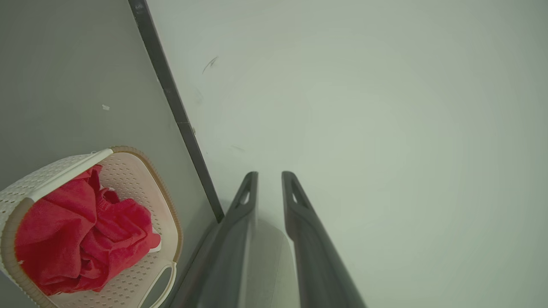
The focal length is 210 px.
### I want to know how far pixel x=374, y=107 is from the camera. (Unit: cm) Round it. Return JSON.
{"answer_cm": 50}

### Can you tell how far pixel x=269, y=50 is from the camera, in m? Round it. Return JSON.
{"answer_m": 0.49}

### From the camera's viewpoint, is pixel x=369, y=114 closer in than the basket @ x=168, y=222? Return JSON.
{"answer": false}

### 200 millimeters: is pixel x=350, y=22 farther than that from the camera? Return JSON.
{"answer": true}

